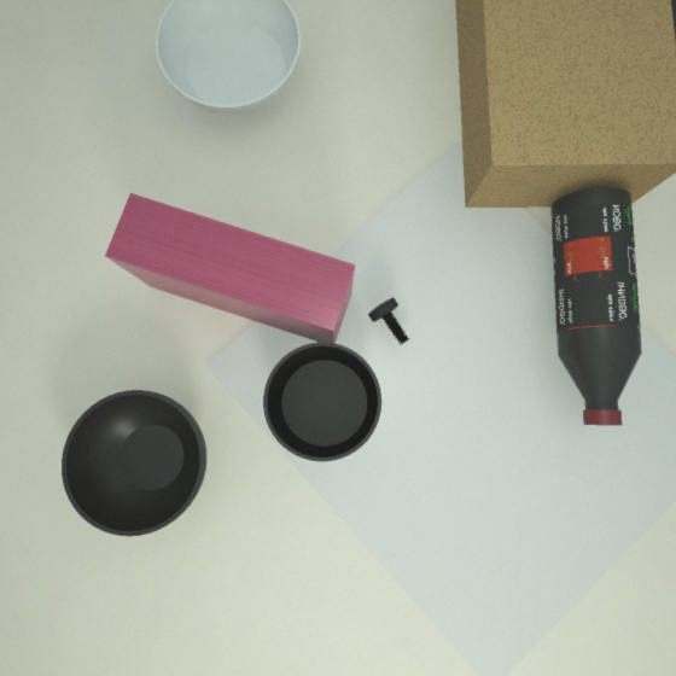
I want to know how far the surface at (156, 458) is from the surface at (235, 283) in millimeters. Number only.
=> 194
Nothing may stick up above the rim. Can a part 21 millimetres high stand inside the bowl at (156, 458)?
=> yes
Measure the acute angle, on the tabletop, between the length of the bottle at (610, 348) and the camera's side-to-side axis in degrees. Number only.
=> 89
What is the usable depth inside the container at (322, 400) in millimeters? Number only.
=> 70
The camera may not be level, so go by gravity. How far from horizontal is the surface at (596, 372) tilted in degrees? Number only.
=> 41
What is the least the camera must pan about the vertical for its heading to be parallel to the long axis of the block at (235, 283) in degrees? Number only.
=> 72
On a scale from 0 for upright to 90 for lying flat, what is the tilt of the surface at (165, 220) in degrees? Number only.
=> 90
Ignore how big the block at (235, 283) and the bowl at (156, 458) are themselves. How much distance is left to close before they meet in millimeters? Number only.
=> 90
